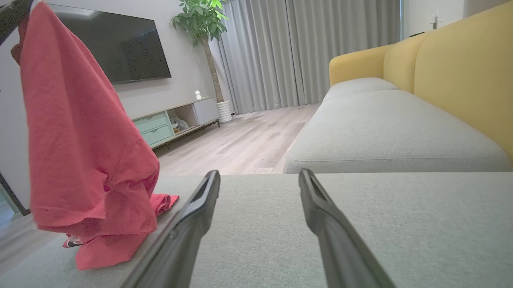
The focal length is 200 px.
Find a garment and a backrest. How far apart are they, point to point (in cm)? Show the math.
Garment: at (93, 161), depth ≈ 24.0 cm
Backrest: at (463, 66), depth ≈ 65.5 cm
Offset across the image ≈ 99.2 cm
Depth offset = 65.5 − 24.0 = 41.5 cm
Distance = √(offset across the image² + depth offset²) = √(99.2² + 41.5²) = 107.5 cm
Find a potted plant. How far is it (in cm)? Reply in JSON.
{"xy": [198, 20], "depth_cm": 282.2}
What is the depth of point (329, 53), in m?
3.11
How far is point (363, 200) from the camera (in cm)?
30.0
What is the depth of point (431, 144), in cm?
48.9
